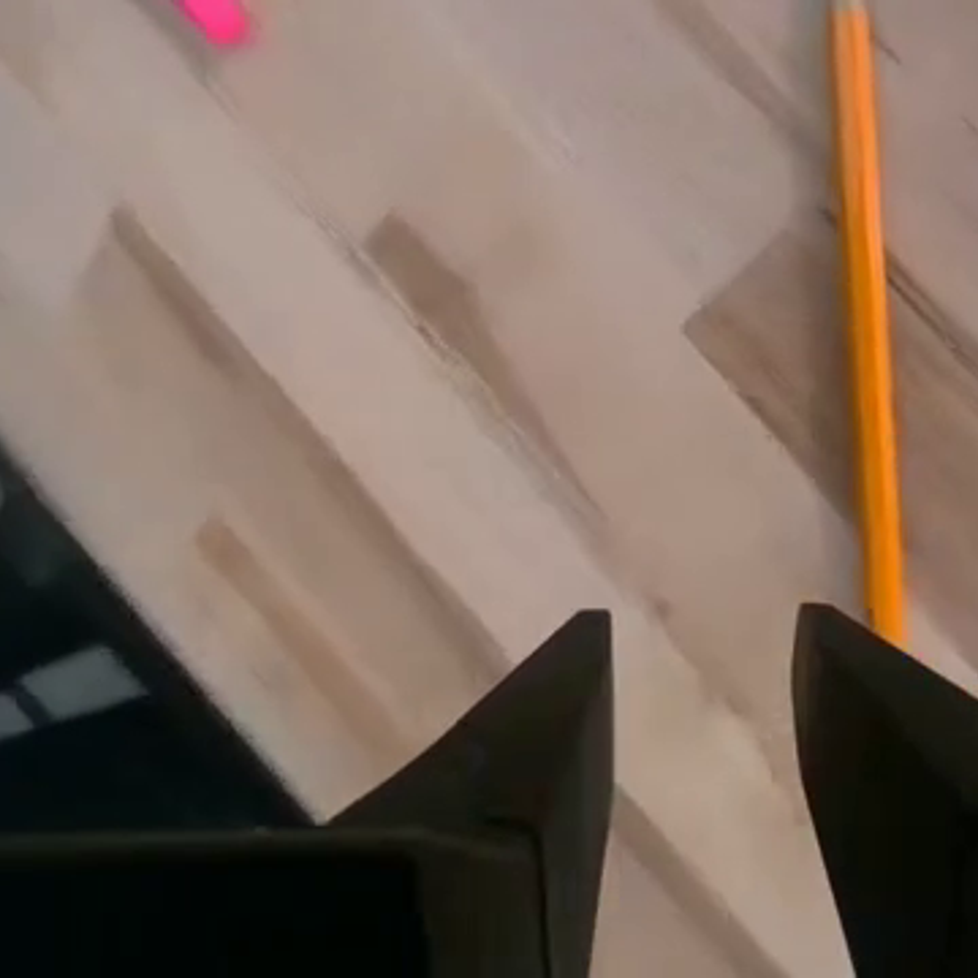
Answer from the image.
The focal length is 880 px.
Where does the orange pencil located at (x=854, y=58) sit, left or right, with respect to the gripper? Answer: right
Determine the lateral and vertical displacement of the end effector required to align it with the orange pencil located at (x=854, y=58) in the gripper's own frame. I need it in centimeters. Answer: right: 3.1 cm, up: 7.3 cm
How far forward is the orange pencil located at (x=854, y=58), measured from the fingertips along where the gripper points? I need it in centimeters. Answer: 7.3 cm
